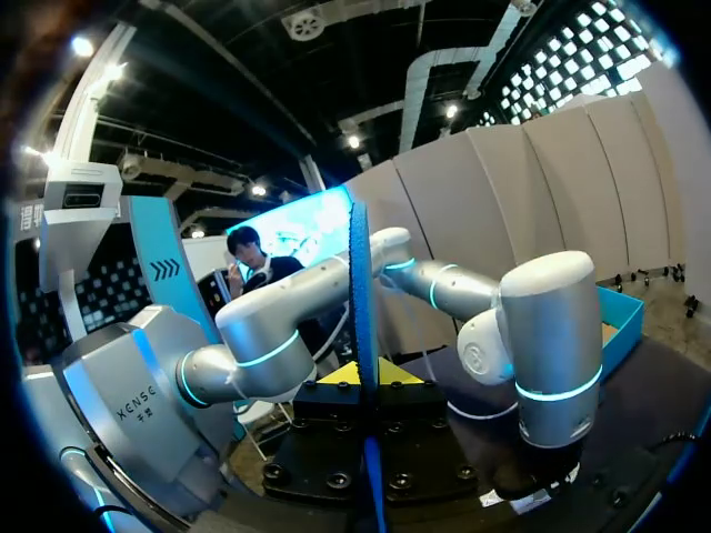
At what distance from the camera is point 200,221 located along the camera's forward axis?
479.3 cm

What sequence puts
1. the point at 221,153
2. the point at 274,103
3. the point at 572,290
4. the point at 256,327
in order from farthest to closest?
1. the point at 221,153
2. the point at 274,103
3. the point at 256,327
4. the point at 572,290

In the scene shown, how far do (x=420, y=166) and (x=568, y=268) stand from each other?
6.082 feet

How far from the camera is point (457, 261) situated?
6.089ft

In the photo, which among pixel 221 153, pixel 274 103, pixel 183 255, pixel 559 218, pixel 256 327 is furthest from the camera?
pixel 221 153

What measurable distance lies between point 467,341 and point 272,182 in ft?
20.981

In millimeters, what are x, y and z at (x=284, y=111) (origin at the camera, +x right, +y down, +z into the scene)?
(-1812, -3389, 3804)

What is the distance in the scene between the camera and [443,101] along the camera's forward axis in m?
4.585

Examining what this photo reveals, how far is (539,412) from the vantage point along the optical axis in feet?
0.474

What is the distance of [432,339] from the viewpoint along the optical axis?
2.117 metres

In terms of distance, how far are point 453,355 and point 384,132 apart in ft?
19.636

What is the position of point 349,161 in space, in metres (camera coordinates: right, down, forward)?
(-0.579, -2.937, 5.647)

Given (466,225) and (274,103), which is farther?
(274,103)

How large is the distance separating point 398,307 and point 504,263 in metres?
1.034

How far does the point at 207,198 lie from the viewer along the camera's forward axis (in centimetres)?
464.9

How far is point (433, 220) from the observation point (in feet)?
6.008

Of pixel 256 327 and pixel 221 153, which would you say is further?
pixel 221 153

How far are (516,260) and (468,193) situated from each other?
0.679 metres

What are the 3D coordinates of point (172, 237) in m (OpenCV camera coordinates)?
(-2.200, -0.400, 1.874)

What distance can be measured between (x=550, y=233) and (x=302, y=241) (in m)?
2.252

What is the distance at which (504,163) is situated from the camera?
1.589 metres

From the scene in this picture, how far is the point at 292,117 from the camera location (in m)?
4.069
